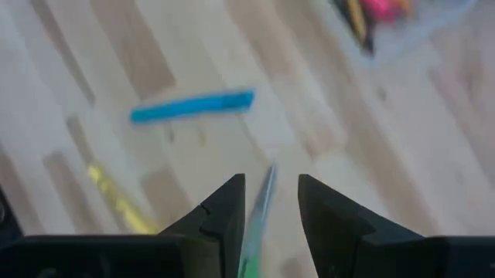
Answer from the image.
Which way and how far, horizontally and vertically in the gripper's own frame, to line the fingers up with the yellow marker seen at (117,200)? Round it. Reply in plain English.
Go 15 cm left and 10 cm down.
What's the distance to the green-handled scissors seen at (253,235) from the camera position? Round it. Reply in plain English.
Looks like 27 cm.
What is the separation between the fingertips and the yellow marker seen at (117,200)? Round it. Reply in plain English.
Roughly 23 cm.
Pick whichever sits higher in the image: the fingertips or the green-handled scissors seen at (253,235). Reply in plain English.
The fingertips are higher in the image.
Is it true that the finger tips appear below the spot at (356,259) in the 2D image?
No.
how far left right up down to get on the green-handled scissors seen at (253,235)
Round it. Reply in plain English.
Jog 0 cm left and 13 cm down.
